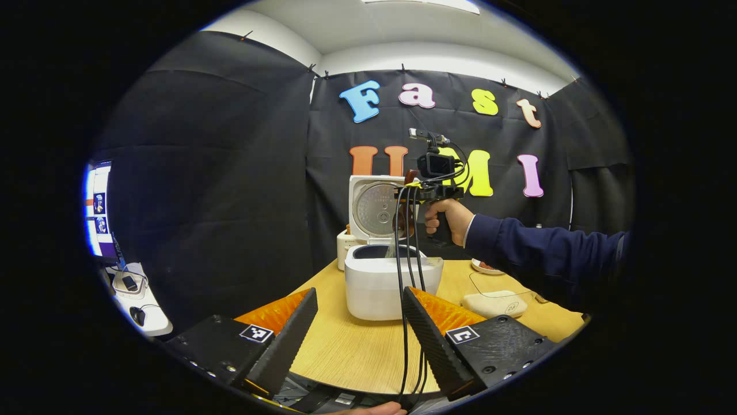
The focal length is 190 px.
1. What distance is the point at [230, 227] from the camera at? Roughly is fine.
59 centimetres
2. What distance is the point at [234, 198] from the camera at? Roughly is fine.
61 centimetres
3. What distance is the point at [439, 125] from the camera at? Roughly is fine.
90 centimetres
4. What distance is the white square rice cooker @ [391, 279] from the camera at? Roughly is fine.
33 centimetres
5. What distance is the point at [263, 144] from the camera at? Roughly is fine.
71 centimetres
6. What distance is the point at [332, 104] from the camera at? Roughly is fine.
96 centimetres
